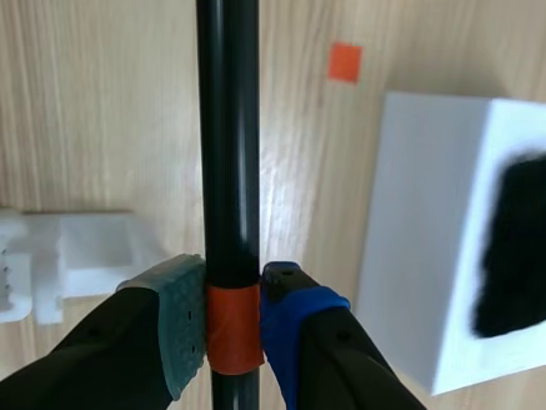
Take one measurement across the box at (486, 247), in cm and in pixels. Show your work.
Actual span ≈ 15.1 cm
Endpoints: (467, 384), (508, 100)
Span in the image = sqrt((508 - 467)^2 + (384 - 100)^2) = 287 px
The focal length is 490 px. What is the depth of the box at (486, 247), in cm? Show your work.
Depth = focal length * actual span / span in the image = 490 * 15.1 / 287 = 25.8 cm
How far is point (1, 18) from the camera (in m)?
0.190
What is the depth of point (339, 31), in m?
0.253
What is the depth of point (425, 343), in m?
0.264
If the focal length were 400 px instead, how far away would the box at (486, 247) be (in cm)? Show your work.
Depth = focal length * actual span / span in the image = 400 * 15.1 / 287 = 21.0 cm
